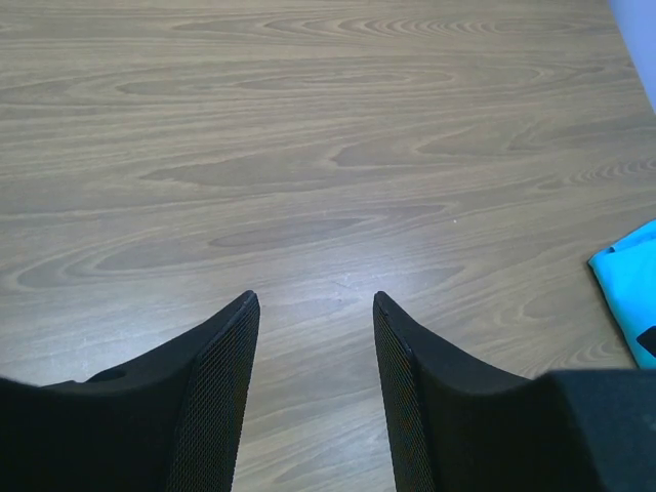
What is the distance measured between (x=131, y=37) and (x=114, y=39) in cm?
1.6

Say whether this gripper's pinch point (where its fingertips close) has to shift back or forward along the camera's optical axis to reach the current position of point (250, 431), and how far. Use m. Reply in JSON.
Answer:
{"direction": "forward", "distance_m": 0.194}

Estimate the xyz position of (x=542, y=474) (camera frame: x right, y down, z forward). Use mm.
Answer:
(20, 21, 37)

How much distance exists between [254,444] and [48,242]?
244 mm

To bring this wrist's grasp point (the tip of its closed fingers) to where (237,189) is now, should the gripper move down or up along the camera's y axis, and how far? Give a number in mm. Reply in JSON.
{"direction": "up", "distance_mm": 79}

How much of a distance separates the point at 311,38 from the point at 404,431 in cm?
47.4

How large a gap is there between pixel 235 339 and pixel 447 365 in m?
0.059

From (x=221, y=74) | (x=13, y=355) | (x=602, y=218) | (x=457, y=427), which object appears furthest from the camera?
(x=602, y=218)

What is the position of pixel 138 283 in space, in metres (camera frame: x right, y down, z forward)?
(-0.166, 0.028, 0.346)

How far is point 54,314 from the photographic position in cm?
32.2

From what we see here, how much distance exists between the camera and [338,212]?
418mm

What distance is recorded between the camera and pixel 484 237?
46.5cm

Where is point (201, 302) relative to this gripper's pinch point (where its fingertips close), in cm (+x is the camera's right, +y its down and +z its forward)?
(-10.9, 2.8, 20.8)

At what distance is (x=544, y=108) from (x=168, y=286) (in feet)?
1.743

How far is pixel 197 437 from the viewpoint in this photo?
8.3cm

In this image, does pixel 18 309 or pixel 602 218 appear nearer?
pixel 18 309

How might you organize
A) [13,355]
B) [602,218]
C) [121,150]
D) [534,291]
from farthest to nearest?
1. [602,218]
2. [534,291]
3. [121,150]
4. [13,355]

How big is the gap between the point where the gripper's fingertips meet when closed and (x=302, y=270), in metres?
0.243

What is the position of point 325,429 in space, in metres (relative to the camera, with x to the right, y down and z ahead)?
(-0.005, 0.162, 0.362)

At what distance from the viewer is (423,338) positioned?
9.9cm

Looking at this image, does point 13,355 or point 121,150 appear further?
point 121,150

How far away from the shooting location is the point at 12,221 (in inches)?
12.96

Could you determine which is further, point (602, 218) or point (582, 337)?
point (602, 218)

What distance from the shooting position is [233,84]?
0.419 meters

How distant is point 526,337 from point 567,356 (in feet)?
0.193

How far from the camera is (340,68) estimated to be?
1.522ft

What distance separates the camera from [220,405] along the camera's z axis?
9.9 cm
